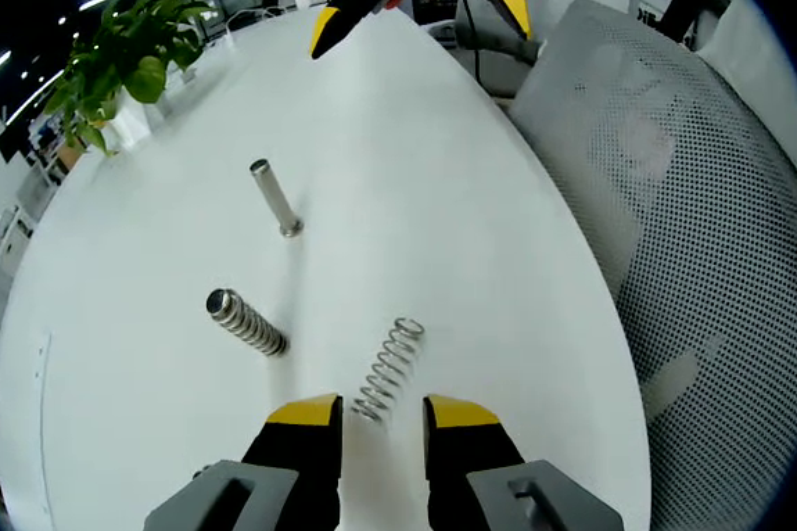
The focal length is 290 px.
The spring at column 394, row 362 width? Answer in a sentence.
It's about 1.7 centimetres across.
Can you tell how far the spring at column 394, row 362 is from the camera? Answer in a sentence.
It's roughly 14.1 centimetres from the lens.
